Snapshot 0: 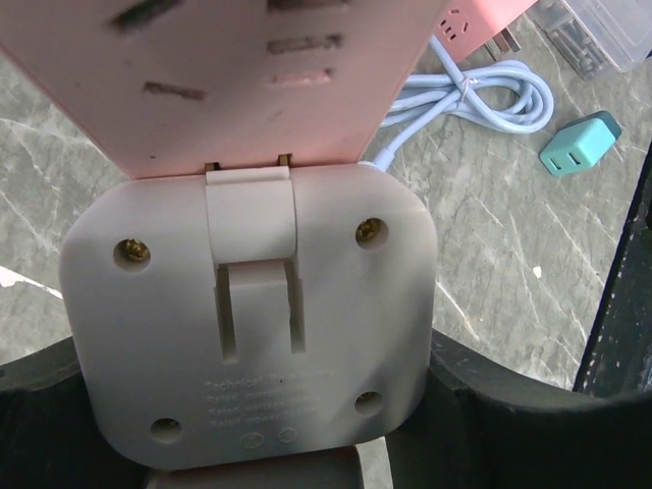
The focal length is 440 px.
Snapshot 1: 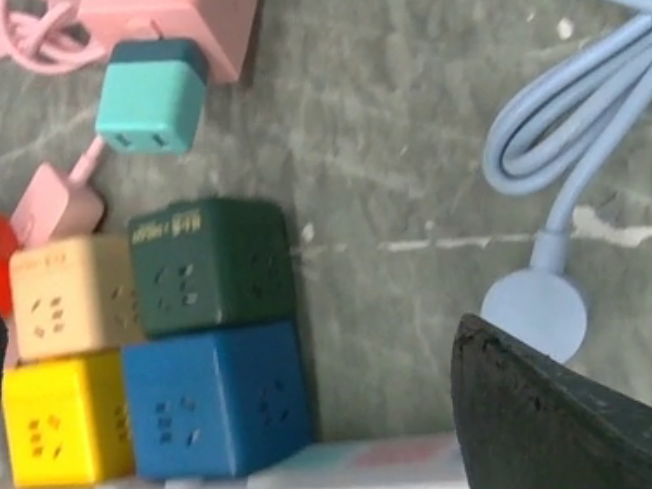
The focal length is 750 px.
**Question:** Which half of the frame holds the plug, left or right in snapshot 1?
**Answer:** Left.

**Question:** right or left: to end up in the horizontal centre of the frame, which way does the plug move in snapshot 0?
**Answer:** Left.

